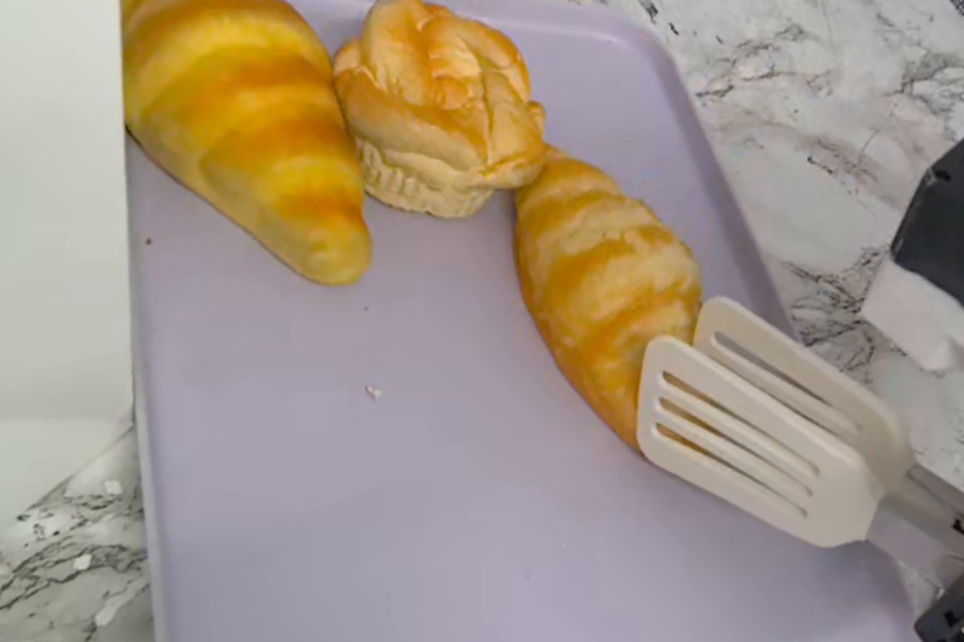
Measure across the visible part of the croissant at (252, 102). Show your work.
Real span: about 7.1 cm
Edges: (188, 186), (310, 29)
Span in the image = sqrt((310 - 188)^2 + (186 - 29)^2) = 199 px
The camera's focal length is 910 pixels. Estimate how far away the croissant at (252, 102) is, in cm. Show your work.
Distance from the camera = focal length * real span / span in the image = 910 * 7.1 / 199 = 32.5 cm
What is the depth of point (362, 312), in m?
0.341
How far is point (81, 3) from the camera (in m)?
0.167
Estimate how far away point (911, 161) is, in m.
0.537
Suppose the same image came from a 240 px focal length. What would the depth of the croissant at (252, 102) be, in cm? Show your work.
Distance from the camera = focal length * real span / span in the image = 240 * 7.1 / 199 = 8.6 cm
